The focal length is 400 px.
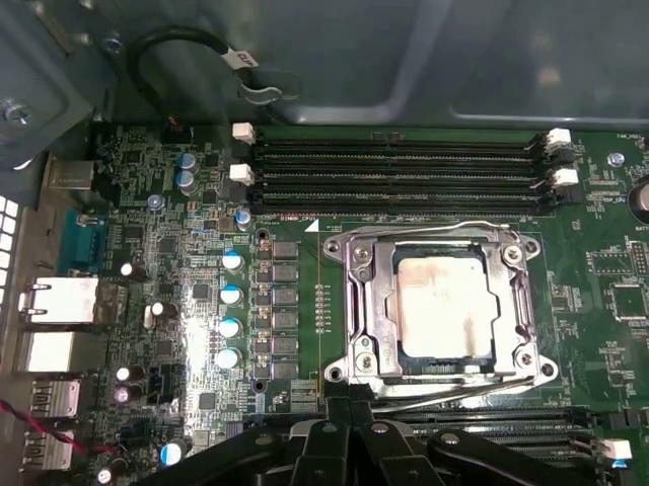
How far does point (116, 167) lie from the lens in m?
0.191

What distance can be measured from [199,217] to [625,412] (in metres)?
0.203

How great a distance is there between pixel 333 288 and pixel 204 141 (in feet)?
0.315

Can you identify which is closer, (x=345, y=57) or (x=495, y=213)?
(x=345, y=57)

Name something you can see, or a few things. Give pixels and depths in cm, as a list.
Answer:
- cpu (445, 307): 17.5 cm
- dark metal-framed socket (363, 303): 17.6 cm

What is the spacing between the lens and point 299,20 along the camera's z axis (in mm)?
143

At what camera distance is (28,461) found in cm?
14.5

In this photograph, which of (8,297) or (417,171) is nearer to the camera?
(8,297)

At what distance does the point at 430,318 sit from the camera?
0.568 ft

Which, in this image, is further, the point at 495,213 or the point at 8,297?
the point at 495,213

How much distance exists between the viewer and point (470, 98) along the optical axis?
0.607 feet

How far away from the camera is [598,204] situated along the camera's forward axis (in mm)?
199

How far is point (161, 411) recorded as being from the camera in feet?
0.546

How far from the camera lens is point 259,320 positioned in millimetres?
176

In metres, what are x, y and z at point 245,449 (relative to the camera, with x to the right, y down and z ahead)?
(-0.020, 0.050, 0.100)

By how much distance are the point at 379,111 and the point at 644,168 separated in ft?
0.464

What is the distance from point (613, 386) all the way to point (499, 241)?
82 millimetres

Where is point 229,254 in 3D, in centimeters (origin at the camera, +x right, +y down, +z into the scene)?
(-4.1, 0.3, 17.5)
